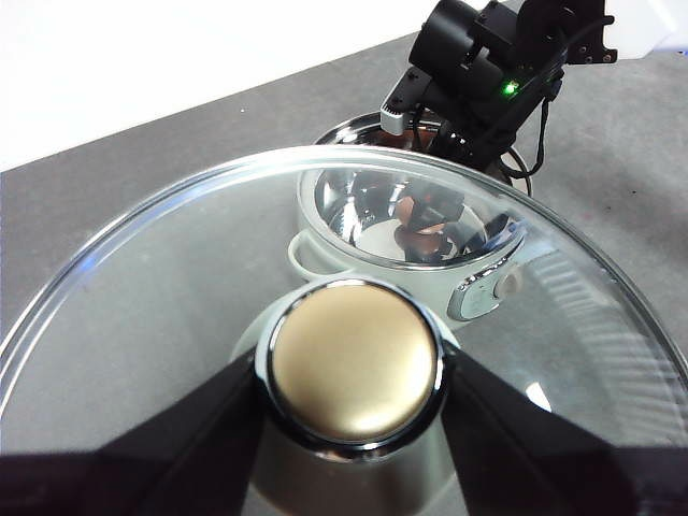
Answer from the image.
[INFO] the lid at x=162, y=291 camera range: 485 mm
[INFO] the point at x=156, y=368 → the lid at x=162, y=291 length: 82 mm
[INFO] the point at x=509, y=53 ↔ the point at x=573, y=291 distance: 229 mm
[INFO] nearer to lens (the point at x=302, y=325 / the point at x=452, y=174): The point at x=302, y=325
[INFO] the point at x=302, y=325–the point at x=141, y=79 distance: 753 mm
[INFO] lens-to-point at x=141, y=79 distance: 734 mm
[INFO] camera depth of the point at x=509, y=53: 352 mm
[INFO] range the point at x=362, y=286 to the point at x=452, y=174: 111 mm
